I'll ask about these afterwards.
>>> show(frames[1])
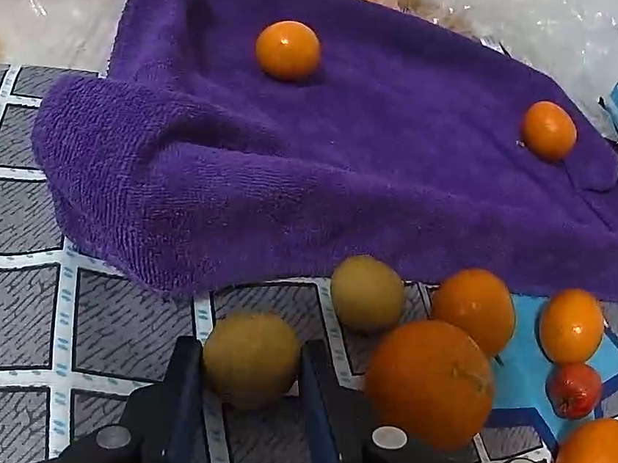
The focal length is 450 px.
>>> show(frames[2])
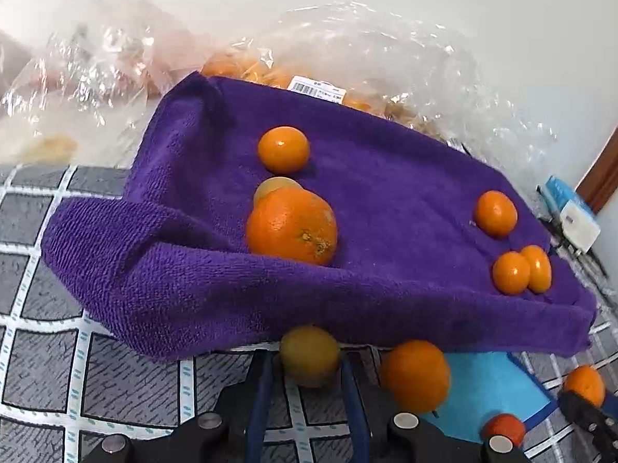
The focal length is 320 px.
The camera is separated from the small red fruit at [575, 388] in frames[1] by 132 millimetres.
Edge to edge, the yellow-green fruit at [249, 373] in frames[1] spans 24 millimetres.
